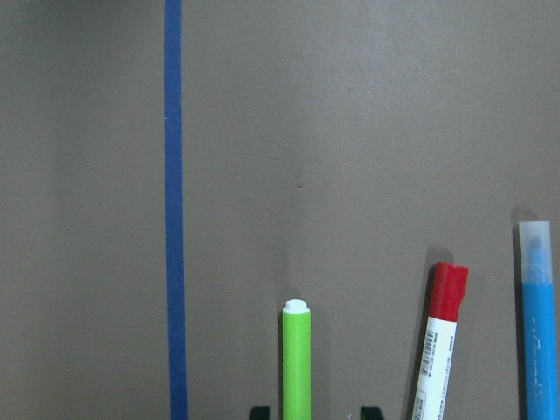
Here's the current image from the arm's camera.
Give me the depth of the spot at (452,202). Tell me briefly.
Answer:
Around 23.7 centimetres.
I'd like to know the distance between the slim light-green marker pen at (296,363) and the spot at (547,80). Tell me briefly.
Answer:
I get 22.3 centimetres.
